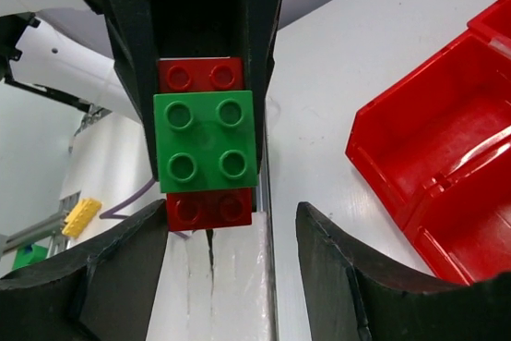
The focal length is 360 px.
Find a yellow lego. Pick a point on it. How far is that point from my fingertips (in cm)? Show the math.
Where the fingertips would meet: at (231, 207), depth ≈ 14.9 cm
Yellow lego: at (86, 210), depth ≈ 76.2 cm
Ahead = object depth − fingertip depth = 76.2 − 14.9 = 61.3 cm
Right of the fingertips ≈ -32.8 cm
Down from the fingertips ≈ 8.2 cm
Straight-line distance = √(ahead² + right² + down²) = √(61.3² + (-32.8)² + 8.2²) = 70.0 cm
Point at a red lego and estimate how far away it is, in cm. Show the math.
Position in the image: (207, 210)
Edge pixels: (168, 212), (250, 207)
Size in the image = √((250 − 168)² + (212 − 207)²) = 82 px
True size ≈ 2.9 cm
Depth = focal length × true size ÷ size in the image = 360 × 2.9 ÷ 82 = 12.7 cm
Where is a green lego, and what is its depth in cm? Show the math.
Position in the image: (205, 131)
Edge pixels: (202, 92), (209, 189)
Size in the image = √((209 − 202)² + (189 − 92)²) = 97 px
True size ≈ 3.1 cm
Depth = focal length × true size ÷ size in the image = 360 × 3.1 ÷ 97 = 11.5 cm
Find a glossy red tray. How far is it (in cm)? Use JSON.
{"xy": [441, 145], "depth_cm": 40.3}
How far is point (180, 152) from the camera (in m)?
0.115
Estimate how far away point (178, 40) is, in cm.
16.9
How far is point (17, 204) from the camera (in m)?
2.081
